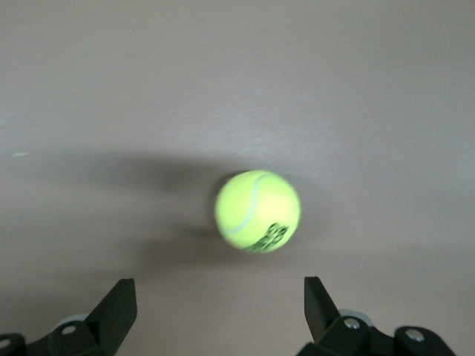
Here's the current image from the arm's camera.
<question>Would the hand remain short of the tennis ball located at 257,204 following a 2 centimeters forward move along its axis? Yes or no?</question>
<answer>Yes</answer>
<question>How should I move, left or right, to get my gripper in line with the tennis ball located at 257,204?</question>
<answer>It's right for the tennis ball located at 257,204.</answer>
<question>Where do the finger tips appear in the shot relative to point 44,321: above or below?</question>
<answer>In the shot, the finger tips are above point 44,321.</answer>
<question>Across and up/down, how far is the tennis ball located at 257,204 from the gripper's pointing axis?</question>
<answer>Go 2.5 centimeters right and 3.4 centimeters up.</answer>
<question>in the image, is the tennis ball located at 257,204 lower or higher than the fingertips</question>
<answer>In the image, the tennis ball located at 257,204 appears higher than the fingertips.</answer>
